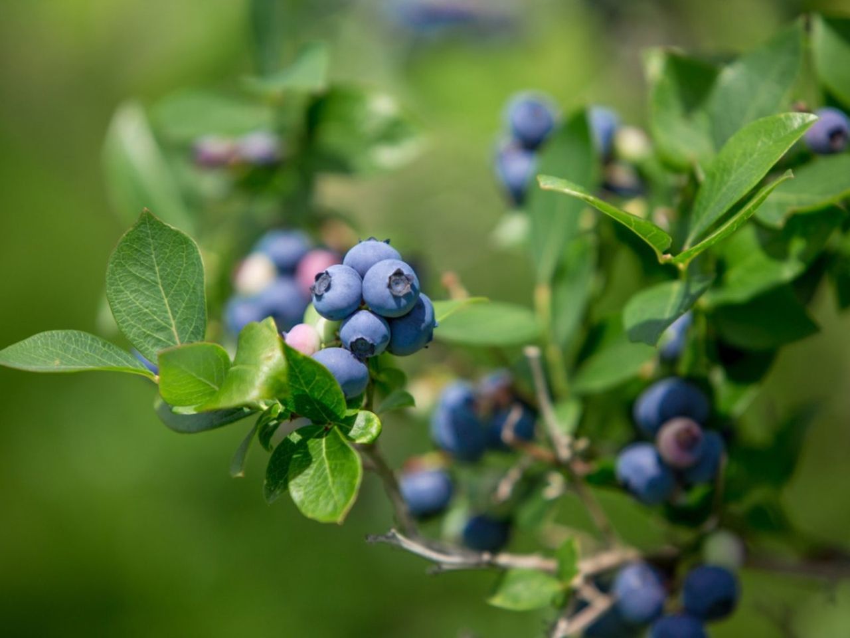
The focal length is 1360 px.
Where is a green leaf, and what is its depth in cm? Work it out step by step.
Position in the image: (553, 207)
Edges: (538, 281), (582, 109)
Size in the image = √((582 − 538)² + (281 − 109)²) = 178 px
True size ≈ 4.4 cm
Depth = focal length × true size / size in the image = 1360 × 4.4 / 178 = 33.6 cm
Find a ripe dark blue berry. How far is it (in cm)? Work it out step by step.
Position in the image: (645, 474)
Edges: (625, 448), (665, 500)
Size in the image = √((665 − 625)² + (500 − 448)²) = 66 px
True size ≈ 1.5 cm
Depth = focal length × true size / size in the image = 1360 × 1.5 / 66 = 30.9 cm
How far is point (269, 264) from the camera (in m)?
0.36
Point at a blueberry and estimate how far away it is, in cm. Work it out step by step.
Position in the image: (458, 423)
Edges: (449, 383), (466, 460)
Size in the image = √((466 − 449)² + (460 − 383)²) = 79 px
True size ≈ 1.9 cm
Depth = focal length × true size / size in the image = 1360 × 1.9 / 79 = 32.7 cm
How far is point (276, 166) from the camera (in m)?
0.39
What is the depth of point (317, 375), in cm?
24.4
